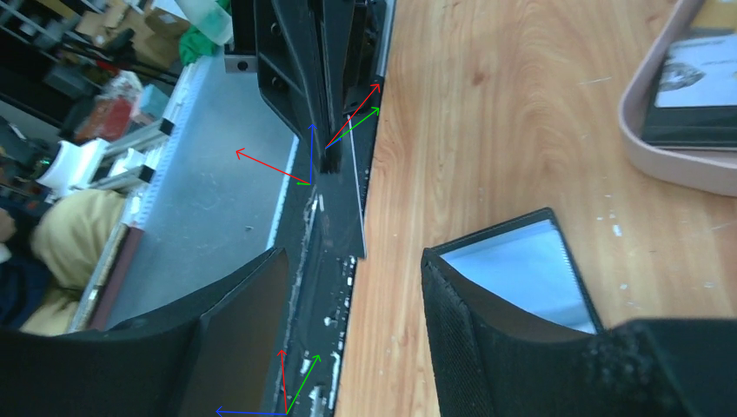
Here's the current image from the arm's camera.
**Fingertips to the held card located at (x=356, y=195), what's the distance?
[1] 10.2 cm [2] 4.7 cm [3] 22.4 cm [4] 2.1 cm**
2

